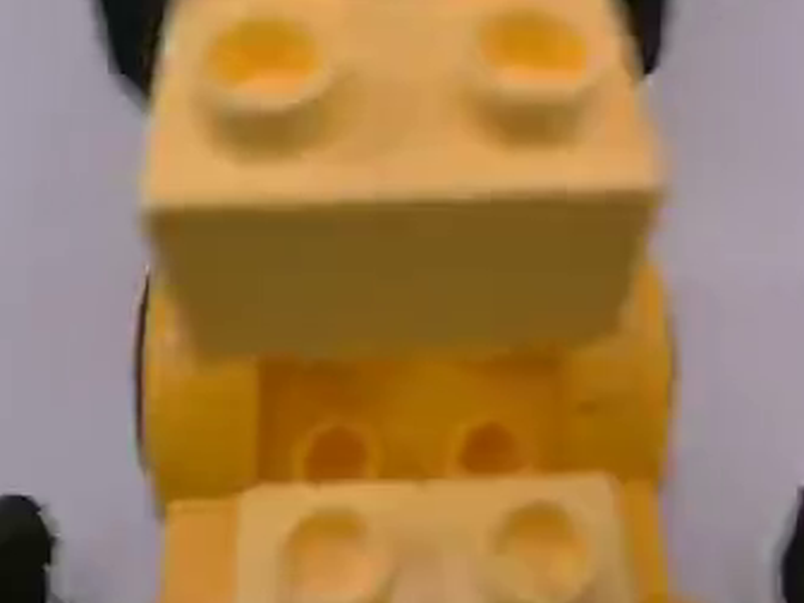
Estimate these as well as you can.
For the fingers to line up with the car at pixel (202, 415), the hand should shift 20 millimeters left.
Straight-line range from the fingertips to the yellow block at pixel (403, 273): 44 millimeters.
